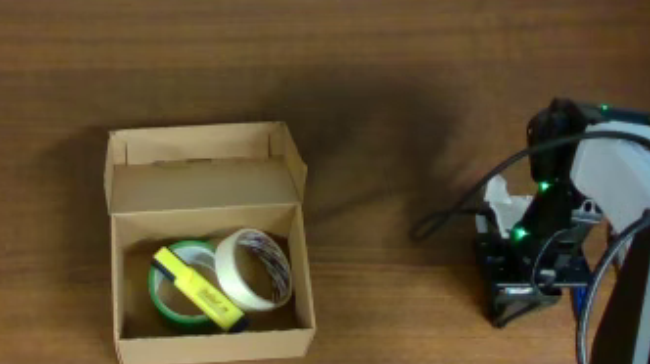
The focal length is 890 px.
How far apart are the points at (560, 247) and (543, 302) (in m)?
0.070
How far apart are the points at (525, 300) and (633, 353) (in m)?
0.330
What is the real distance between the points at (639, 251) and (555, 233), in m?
0.258
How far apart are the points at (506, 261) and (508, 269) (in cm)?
1.0
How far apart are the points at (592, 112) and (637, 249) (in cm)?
21.1
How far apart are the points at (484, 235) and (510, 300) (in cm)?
6.8
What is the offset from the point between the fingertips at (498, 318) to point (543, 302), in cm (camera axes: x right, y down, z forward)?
1.7, -2.2, -7.8
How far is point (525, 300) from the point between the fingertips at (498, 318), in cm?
8.6
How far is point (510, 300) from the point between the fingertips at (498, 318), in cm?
8.9
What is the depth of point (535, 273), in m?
0.836
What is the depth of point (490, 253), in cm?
86.2
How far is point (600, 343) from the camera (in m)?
0.579
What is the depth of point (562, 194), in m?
0.771
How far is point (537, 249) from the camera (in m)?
0.817
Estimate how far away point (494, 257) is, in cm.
86.0
